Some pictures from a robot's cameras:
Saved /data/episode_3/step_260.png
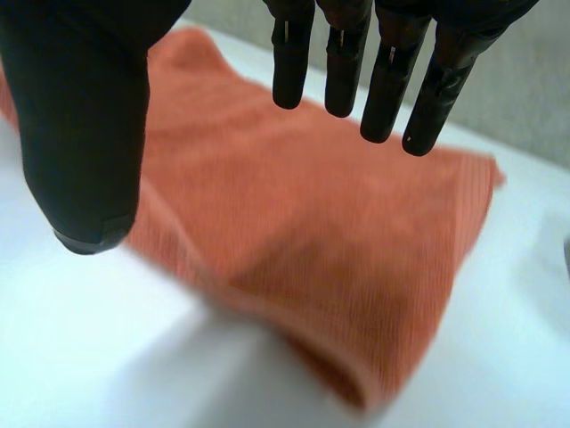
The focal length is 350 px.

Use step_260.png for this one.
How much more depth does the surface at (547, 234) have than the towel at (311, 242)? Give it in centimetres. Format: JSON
{"estimate_cm": 10.5}

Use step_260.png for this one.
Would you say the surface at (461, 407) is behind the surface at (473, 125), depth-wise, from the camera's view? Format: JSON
{"estimate": false}

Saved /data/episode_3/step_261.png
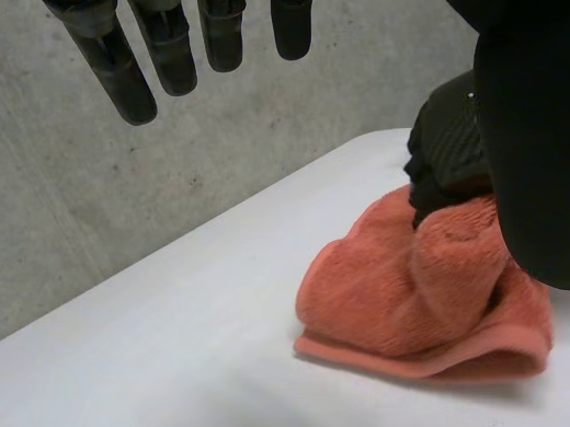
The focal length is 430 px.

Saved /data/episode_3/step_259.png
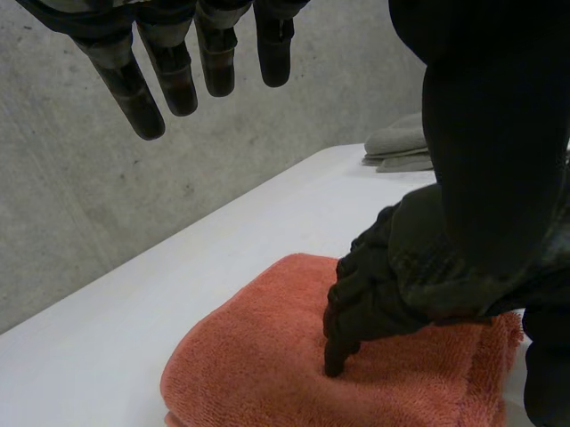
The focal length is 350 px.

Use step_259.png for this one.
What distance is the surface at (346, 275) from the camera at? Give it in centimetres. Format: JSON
{"estimate_cm": 21.1}

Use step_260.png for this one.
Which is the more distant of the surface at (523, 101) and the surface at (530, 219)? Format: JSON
{"estimate": "surface at (523, 101)"}

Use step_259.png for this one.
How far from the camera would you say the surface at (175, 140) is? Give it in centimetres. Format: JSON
{"estimate_cm": 73.6}

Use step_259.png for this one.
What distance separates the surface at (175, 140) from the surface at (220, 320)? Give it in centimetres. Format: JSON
{"estimate_cm": 54.4}

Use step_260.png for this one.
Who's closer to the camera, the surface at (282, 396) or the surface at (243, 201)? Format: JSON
{"estimate": "surface at (282, 396)"}

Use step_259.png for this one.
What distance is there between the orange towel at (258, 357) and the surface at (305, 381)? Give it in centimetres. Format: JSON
{"estimate_cm": 4.2}

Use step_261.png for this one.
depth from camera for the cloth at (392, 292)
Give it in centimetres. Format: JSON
{"estimate_cm": 28.4}

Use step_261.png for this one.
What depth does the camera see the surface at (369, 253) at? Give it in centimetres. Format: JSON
{"estimate_cm": 31.7}

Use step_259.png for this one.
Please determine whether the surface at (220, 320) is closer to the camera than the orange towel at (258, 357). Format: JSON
{"estimate": false}

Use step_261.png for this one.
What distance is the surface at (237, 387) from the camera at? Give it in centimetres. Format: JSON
{"estimate_cm": 33.2}

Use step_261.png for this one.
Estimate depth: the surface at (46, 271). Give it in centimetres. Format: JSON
{"estimate_cm": 64.6}

